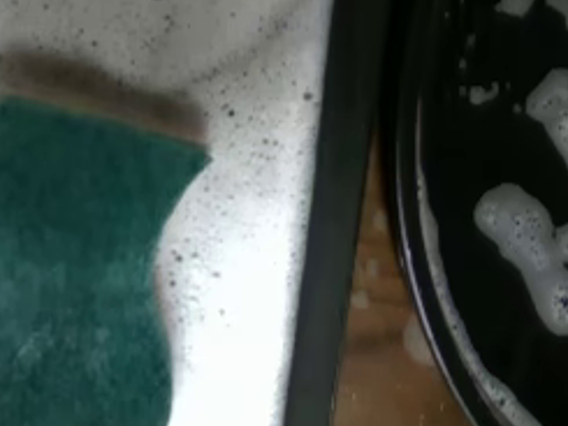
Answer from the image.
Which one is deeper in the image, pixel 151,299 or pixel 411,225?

pixel 411,225

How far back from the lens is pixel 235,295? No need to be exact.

25 cm

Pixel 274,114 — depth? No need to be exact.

25 cm

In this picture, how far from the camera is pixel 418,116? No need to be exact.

27 cm

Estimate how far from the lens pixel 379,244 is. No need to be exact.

28 cm

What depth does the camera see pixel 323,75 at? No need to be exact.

25 cm

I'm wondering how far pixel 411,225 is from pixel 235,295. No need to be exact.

7 cm

